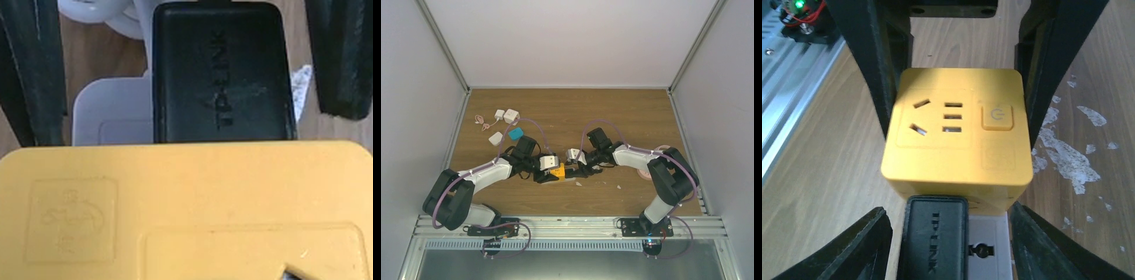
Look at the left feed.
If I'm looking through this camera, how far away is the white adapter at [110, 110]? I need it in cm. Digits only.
15
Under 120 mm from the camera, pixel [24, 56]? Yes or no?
yes
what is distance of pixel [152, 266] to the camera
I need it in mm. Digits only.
75
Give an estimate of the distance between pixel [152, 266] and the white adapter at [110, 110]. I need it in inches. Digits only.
3
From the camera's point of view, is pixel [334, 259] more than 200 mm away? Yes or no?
no
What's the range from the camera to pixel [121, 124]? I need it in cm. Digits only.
15
